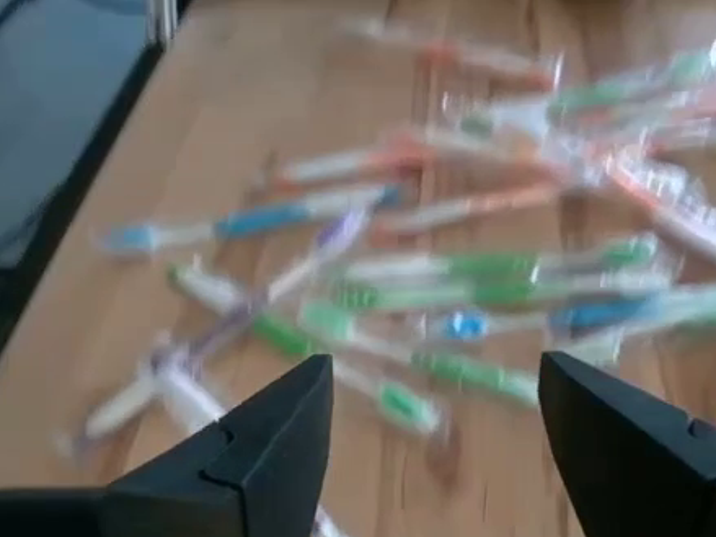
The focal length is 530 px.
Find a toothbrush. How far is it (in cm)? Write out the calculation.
Position in the image: (132, 240)
Opposite edges: (101, 246), (400, 193)
Size in the image = sqrt((400 - 101)**2 + (246 - 193)**2) = 304 px
Actual size ~ 19.1 cm
Distance from the camera = focal length * actual size / size in the image = 530 * 19.1 / 304 = 33.3 cm
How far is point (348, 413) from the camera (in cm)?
26.3
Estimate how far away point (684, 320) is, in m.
0.272
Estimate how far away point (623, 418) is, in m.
0.075
